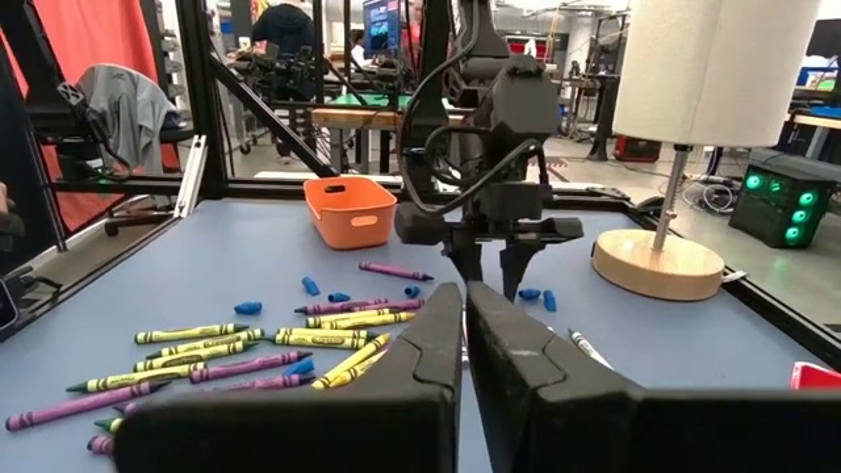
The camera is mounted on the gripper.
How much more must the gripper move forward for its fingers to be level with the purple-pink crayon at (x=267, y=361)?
~18.7 centimetres.
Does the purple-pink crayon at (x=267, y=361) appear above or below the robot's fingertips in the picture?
Below.
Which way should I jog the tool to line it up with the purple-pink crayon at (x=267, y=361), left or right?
Left.
